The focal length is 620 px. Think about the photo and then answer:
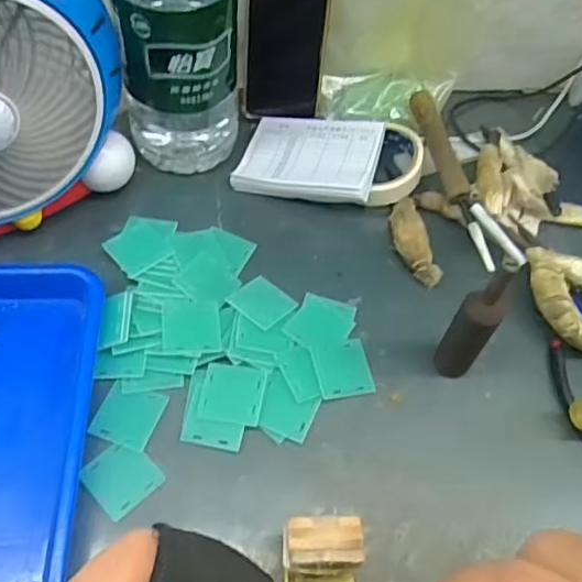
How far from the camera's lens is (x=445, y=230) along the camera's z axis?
1.920ft

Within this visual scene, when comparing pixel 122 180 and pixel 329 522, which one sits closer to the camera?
pixel 329 522

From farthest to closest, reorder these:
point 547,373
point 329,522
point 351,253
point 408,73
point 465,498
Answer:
point 408,73, point 351,253, point 547,373, point 465,498, point 329,522

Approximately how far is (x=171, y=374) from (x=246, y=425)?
73 millimetres

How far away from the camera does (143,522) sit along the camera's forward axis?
42.5 cm

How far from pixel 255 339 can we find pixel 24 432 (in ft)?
0.608

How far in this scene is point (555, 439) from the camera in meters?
0.484

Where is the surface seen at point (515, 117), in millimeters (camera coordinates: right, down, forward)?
(250, -193, 687)

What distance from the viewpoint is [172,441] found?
0.458 m

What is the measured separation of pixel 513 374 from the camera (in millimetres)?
506

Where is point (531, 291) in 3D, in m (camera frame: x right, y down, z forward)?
(0.205, 0.000, 0.525)

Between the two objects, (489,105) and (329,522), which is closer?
(329,522)

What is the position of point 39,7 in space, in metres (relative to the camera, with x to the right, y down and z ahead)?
(-0.177, -0.199, 0.431)

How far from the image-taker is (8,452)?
442 mm

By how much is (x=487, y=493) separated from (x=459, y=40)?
43.7cm

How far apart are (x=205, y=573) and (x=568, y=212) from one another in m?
0.544

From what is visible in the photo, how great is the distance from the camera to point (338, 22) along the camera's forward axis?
23.40 inches

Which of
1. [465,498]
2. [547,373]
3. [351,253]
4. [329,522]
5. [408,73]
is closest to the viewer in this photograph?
[329,522]

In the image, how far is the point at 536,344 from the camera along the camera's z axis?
517 millimetres

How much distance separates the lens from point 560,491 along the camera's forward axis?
0.462 metres

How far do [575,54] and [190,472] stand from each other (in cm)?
57.2

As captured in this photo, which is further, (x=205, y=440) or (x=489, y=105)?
(x=489, y=105)

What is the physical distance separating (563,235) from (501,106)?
0.565ft
